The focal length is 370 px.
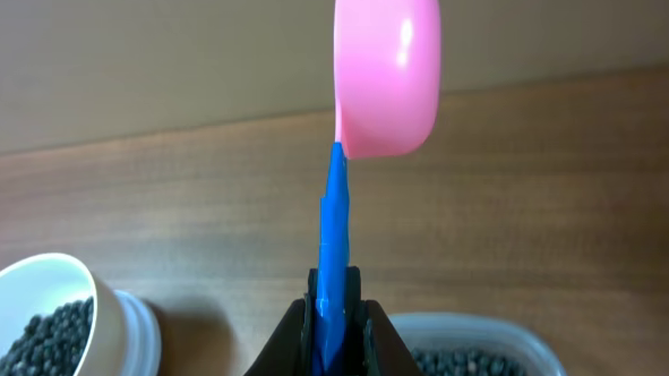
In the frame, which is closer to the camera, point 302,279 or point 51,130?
point 302,279

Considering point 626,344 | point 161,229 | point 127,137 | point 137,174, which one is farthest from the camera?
point 127,137

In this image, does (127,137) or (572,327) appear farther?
(127,137)

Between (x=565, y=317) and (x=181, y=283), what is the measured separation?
1.212 ft

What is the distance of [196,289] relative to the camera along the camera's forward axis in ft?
1.291

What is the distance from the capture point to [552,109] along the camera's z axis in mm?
403

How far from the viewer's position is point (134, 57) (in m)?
0.443

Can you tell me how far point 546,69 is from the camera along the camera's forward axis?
1.374 ft

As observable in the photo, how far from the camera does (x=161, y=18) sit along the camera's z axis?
1.305ft

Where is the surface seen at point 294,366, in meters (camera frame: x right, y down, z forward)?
(-0.007, 0.031, 0.064)

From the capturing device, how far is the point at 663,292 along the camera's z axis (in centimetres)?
28.6

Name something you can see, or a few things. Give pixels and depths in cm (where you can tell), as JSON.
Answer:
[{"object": "clear tub", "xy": [489, 338]}, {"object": "bowl", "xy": [48, 298], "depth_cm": 36.1}, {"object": "pink scoop", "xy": [387, 71], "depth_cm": 11.6}]

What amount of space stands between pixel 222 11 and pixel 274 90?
4.47 inches

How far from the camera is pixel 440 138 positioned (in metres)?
0.419

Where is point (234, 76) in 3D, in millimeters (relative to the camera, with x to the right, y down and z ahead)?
(-125, -140, 459)

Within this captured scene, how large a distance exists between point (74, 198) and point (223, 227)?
26.1 centimetres

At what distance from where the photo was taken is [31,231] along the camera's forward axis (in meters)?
0.508

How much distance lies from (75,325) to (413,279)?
1.045ft
